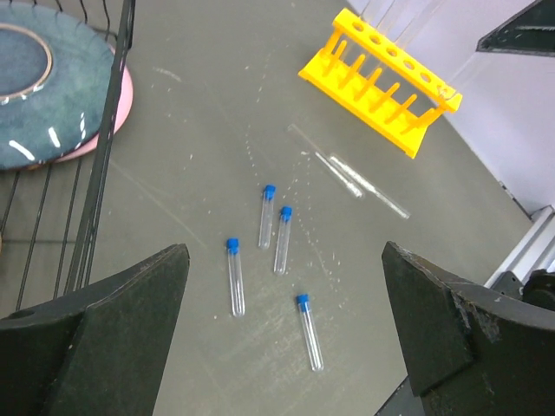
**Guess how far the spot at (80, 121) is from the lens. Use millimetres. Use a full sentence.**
The spot at (80, 121) has a depth from the camera of 338 mm.

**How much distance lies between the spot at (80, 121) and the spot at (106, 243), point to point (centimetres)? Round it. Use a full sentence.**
The spot at (106, 243) lies at a distance from the spot at (80, 121) of about 13 cm.

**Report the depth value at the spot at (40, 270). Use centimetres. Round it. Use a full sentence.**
Looking through the camera, the spot at (40, 270) is about 32 cm away.

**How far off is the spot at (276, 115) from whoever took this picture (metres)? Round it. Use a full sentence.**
The estimated depth of the spot at (276, 115) from the camera is 0.50 m.

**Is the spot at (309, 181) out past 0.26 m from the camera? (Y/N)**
Y

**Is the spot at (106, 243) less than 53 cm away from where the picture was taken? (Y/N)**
Y

